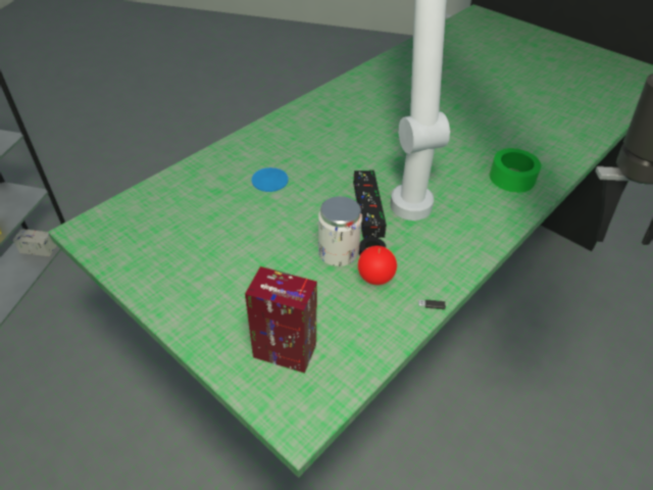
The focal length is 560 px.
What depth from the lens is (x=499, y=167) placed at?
4.176 feet

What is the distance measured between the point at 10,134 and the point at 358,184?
1.328 meters

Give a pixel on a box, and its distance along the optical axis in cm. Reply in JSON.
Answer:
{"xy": [369, 204], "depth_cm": 118.9}

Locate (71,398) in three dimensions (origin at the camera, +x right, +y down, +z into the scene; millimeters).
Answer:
(-799, 482, 1745)

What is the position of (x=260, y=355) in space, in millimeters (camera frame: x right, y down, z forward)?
(-112, 188, 944)

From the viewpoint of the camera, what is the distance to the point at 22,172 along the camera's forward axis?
2.532 m

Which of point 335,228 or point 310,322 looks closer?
point 310,322

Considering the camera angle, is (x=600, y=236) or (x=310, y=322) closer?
(x=600, y=236)

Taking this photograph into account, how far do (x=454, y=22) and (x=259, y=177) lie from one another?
1061mm

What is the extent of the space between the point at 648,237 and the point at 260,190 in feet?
2.705

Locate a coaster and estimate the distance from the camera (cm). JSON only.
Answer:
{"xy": [269, 180], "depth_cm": 129.4}

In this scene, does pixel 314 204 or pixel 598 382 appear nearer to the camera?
pixel 314 204

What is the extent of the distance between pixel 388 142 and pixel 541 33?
2.847 ft

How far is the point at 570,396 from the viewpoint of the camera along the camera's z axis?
178.8 centimetres

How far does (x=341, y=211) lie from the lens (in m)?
1.045

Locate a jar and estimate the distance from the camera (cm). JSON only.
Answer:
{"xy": [339, 231], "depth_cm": 103.7}

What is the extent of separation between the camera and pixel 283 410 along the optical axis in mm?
890

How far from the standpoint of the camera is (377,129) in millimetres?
1458

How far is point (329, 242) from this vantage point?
106.5cm

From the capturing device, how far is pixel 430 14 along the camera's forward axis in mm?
956
